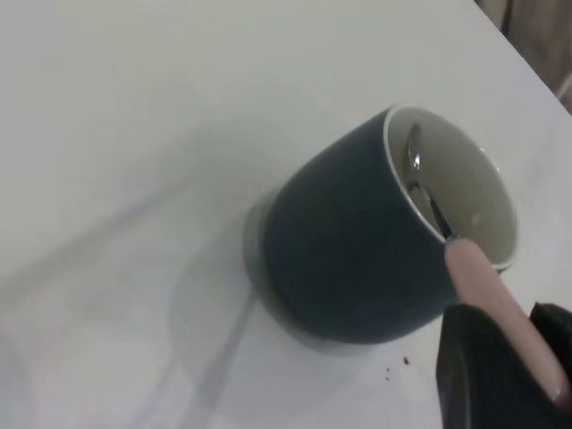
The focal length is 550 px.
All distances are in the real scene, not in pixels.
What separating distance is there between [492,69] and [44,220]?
51.4 cm

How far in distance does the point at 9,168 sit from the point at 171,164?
0.07 meters

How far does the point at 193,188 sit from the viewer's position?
262 mm

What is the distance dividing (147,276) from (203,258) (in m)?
0.03

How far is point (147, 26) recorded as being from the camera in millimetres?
299

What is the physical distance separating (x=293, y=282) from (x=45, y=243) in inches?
4.05

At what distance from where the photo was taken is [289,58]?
36.9cm

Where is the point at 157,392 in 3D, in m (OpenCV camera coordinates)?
(-0.050, 0.064, 0.204)

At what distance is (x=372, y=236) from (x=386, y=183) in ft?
0.07

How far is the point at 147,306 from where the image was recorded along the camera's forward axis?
0.718 ft

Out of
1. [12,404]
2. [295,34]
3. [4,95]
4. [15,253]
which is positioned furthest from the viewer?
[295,34]

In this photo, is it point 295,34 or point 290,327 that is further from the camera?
point 295,34

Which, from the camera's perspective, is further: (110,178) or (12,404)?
(110,178)

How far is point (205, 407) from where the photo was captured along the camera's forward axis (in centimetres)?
21.2

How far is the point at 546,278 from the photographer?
0.43 metres

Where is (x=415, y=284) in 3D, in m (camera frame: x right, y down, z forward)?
(0.048, 0.025, 0.215)

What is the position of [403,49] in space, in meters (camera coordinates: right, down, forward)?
(0.097, -0.150, 0.483)

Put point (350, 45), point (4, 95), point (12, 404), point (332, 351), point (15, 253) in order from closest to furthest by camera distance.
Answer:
point (12, 404) → point (15, 253) → point (4, 95) → point (332, 351) → point (350, 45)

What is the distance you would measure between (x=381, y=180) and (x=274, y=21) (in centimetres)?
22.0

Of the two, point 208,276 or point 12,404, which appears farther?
point 208,276

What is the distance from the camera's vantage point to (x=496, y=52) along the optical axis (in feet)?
2.05

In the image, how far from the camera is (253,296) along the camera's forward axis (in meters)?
0.25

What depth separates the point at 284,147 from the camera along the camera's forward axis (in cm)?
31.9
